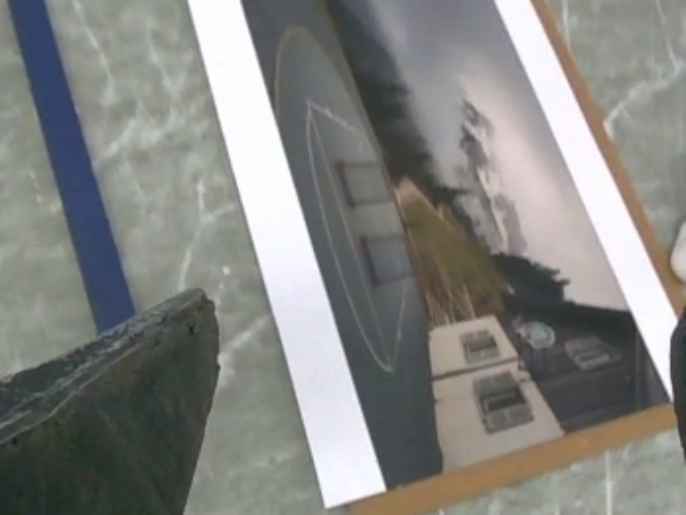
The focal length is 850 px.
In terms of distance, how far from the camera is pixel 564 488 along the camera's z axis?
0.529 meters

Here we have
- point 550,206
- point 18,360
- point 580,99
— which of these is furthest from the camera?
point 580,99

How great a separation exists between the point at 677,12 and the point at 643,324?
1.201 ft

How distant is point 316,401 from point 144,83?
0.769 feet

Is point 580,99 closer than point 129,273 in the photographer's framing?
No

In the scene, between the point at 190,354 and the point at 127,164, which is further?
the point at 127,164

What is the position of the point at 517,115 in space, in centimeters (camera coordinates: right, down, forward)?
(13.9, -11.2, 65.7)

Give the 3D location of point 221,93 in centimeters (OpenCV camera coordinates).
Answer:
(-7.8, -10.9, 58.0)

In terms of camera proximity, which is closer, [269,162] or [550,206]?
[269,162]

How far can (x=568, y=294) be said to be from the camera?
0.593m

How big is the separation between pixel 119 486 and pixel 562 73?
0.648m

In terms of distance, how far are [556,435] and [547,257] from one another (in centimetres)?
13.1

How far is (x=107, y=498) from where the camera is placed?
11.2 centimetres

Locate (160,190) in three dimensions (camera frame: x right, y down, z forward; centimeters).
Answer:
(-10.7, -4.1, 53.8)

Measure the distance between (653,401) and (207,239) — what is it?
1.045 ft

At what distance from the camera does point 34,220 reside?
1.663ft

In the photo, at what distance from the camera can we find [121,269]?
49.0 cm

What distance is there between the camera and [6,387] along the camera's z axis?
10.9 cm

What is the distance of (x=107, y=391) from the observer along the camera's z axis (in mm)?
110

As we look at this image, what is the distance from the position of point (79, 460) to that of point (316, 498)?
15.49 inches

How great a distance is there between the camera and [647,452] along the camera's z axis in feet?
1.826

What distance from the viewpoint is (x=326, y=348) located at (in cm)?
51.9

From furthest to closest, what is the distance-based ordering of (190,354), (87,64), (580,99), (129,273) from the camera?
(580,99) > (87,64) > (129,273) > (190,354)
